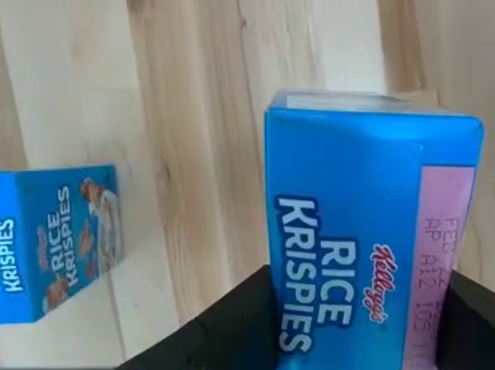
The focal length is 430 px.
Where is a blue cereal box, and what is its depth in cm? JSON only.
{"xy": [24, 241], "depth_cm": 19.7}
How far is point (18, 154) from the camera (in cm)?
30.6
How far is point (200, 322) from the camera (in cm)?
7.3
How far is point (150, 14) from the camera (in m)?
0.299
